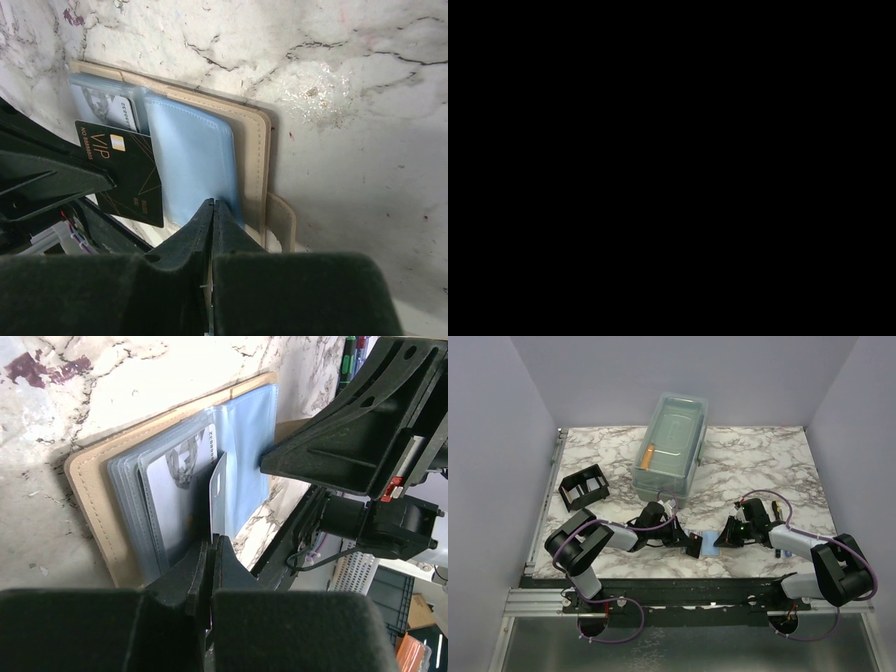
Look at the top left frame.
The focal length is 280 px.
the dark VIP credit card near <130, 178> along-axis distance ahead of gripper:
1.3 inches
the dark VIP credit card near <130, 178> horizontal side vs hand:
Left
lateral correction for the pale printed card near <105, 105>:
Left
left/right shift for the light blue sleeve near <192, 161>:
Left by 0.5 inches
gripper advance to level with the pale printed card near <105, 105>:
2.2 inches
